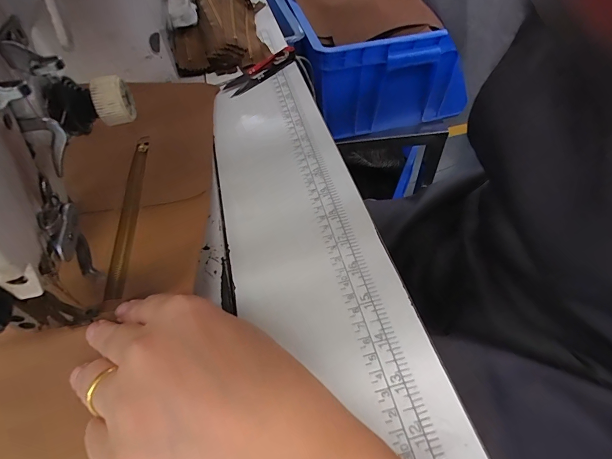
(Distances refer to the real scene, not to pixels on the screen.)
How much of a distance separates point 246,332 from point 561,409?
24.5 centimetres

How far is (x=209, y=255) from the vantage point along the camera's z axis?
9.89 inches

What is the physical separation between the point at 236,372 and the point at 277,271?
102 millimetres

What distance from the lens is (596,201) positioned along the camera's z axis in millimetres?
184

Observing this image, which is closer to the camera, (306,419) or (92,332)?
(306,419)

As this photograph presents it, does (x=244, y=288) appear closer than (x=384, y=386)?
No

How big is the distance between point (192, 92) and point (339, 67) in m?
0.329

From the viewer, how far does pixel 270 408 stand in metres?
0.137

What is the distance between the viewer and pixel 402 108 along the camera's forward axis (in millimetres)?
718

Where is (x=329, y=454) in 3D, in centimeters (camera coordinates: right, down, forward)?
(0.9, 8.3, 12.7)

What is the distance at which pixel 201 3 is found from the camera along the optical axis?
486mm

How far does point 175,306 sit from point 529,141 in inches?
9.53

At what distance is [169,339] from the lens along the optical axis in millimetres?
142

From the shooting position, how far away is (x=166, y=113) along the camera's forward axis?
0.355 m

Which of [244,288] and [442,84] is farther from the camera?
[442,84]

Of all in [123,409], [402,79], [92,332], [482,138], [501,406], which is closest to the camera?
[123,409]

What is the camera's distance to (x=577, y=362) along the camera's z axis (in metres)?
0.288

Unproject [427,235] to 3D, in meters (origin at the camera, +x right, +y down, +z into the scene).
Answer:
(0.163, 0.008, 0.461)

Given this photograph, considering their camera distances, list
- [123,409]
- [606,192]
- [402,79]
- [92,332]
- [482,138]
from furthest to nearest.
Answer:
[402,79]
[482,138]
[92,332]
[606,192]
[123,409]

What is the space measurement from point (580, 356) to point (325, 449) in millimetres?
270

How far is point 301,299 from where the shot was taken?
0.744ft

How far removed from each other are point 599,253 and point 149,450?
23.7cm

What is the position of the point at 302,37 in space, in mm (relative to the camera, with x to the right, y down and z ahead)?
(-7, -346, 620)
